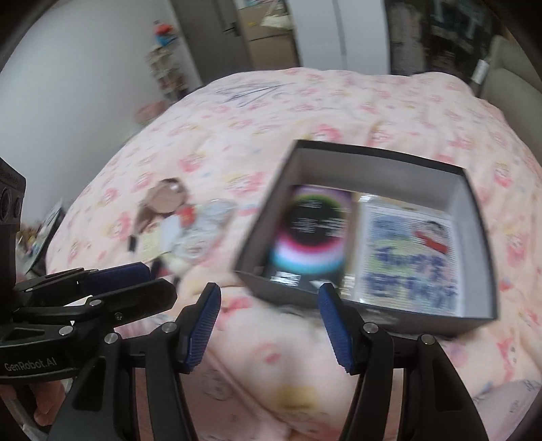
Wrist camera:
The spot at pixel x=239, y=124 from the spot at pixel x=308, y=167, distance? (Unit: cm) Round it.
About 40 cm, straight-line.
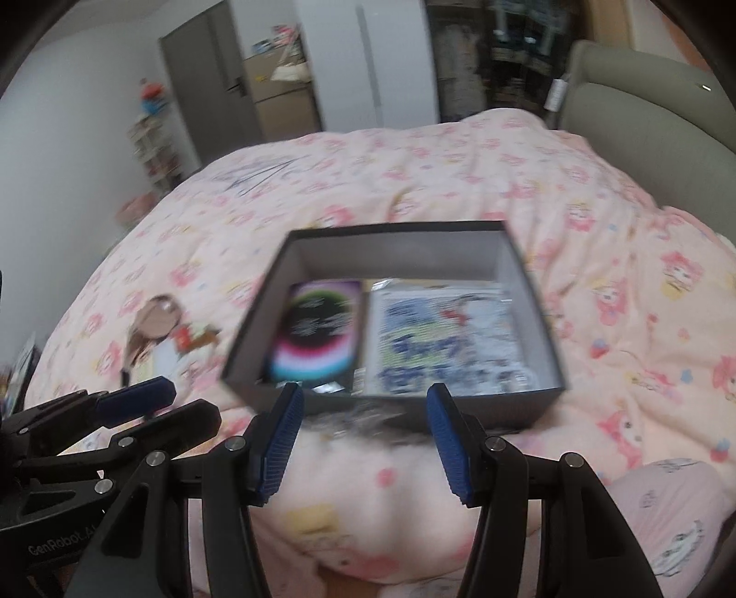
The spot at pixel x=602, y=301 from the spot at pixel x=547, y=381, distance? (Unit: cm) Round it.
About 23 cm, straight-line.
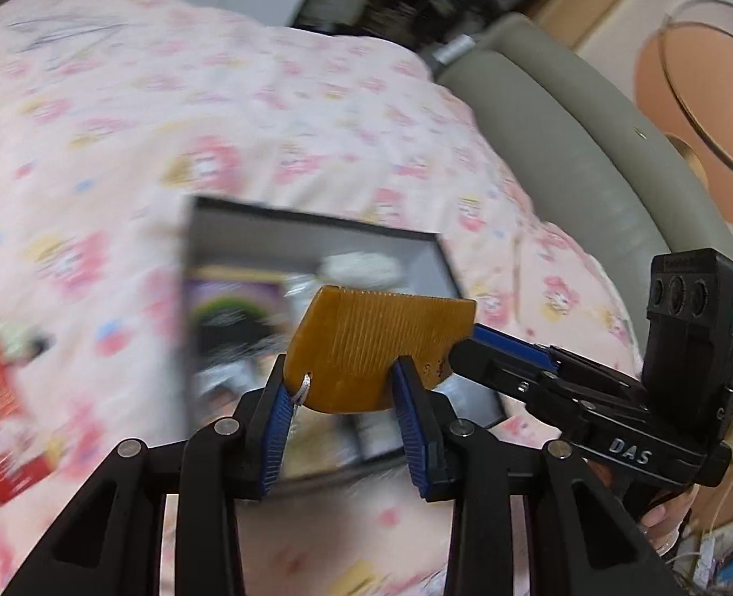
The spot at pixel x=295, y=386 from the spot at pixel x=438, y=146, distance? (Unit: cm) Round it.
About 73 cm, straight-line.
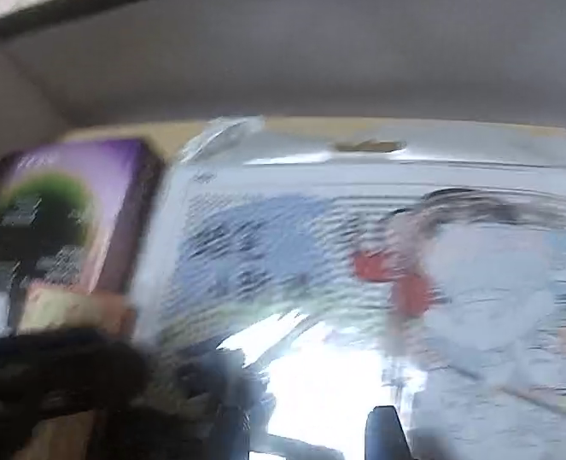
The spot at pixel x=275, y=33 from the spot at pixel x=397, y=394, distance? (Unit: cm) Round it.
About 15 cm, straight-line.
